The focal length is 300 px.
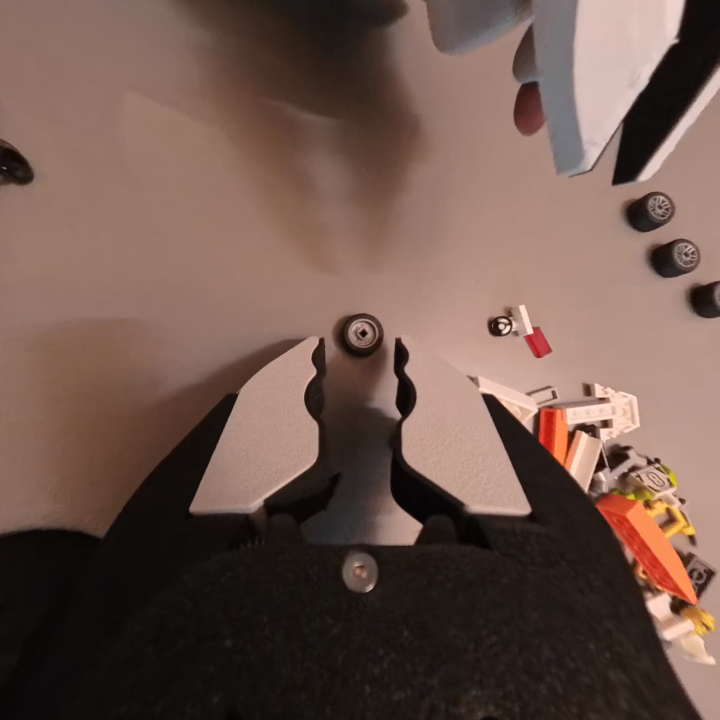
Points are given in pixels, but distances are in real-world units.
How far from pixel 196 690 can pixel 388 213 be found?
17.9 cm

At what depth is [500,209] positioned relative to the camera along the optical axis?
0.570ft

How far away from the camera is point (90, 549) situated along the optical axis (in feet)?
0.410

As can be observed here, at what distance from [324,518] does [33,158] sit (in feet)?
0.729

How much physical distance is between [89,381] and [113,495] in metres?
0.053

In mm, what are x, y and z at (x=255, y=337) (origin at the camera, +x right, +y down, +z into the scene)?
(-52, -11, 149)

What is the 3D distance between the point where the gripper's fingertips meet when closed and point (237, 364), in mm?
60

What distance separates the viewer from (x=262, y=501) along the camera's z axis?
64 mm

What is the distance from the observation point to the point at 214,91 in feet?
0.525

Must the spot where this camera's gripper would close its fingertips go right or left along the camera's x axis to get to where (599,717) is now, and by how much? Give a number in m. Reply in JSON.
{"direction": "right", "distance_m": 0.029}

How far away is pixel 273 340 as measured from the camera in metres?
0.150

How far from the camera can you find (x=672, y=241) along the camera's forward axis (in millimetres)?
185

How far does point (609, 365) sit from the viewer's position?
17.1 centimetres

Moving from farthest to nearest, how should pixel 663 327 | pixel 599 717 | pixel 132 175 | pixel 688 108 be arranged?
1. pixel 663 327
2. pixel 132 175
3. pixel 688 108
4. pixel 599 717

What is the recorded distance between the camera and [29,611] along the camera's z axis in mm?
111

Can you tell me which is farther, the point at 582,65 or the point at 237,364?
the point at 237,364

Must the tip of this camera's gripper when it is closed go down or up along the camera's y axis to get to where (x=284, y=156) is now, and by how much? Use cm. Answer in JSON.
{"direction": "up", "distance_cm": 10.0}

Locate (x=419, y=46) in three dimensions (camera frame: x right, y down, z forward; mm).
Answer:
(35, -185, 178)

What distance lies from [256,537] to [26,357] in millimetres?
151

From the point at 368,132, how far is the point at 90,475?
0.720 feet

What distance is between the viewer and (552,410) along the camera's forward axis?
0.154 metres

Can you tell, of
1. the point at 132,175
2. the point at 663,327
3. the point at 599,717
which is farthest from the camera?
the point at 663,327

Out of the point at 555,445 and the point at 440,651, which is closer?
the point at 440,651

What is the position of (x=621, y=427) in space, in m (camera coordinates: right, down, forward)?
(0.141, 0.036, 0.163)

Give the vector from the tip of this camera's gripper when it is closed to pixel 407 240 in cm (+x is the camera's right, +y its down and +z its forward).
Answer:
(2.6, -5.6, 2.0)

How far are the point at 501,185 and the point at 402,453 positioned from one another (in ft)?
0.576

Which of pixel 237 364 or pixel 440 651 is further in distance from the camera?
pixel 237 364
